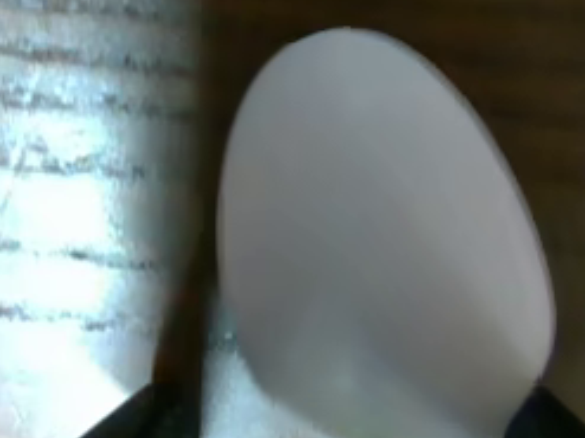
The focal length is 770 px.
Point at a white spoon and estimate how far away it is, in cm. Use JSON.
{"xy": [384, 282], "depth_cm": 8.8}
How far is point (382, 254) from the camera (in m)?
0.09
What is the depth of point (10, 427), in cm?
9.9
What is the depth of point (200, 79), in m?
0.08
